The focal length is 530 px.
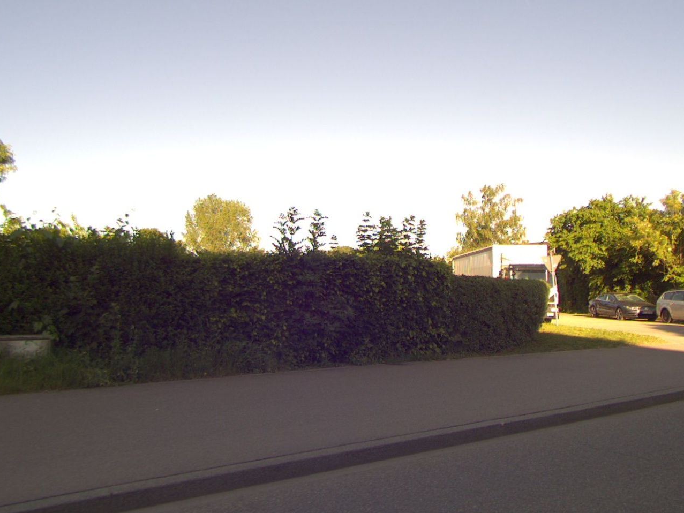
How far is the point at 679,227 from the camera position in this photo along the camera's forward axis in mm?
28476

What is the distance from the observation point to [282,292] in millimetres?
9282

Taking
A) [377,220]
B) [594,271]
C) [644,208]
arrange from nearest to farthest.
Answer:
[377,220] < [644,208] < [594,271]

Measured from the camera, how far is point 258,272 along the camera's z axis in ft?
30.1

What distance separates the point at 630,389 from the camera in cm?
761

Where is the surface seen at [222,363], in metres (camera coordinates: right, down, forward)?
(-1.97, 1.70, 8.54)

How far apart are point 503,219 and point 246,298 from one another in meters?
50.3

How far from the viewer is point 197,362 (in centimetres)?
833

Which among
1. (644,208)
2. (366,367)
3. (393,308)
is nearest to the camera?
(366,367)

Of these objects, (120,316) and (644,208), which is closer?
(120,316)

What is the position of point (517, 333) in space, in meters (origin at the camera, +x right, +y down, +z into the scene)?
(4.45, 1.90, 13.57)

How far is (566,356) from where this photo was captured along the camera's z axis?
11.1m

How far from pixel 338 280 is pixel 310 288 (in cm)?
64

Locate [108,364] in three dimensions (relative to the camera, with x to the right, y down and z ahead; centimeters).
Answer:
(-351, 156, 774)

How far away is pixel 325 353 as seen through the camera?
9.53 metres

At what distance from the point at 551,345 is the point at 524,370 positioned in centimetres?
436

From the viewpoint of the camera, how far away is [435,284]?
10.9 m

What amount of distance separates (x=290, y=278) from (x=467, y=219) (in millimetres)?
48484

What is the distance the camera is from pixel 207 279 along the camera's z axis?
8737mm

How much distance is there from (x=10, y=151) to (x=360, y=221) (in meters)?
7.10

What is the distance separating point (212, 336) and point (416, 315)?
4149 mm

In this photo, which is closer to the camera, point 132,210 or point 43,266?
point 43,266

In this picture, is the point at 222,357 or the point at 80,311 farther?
the point at 222,357
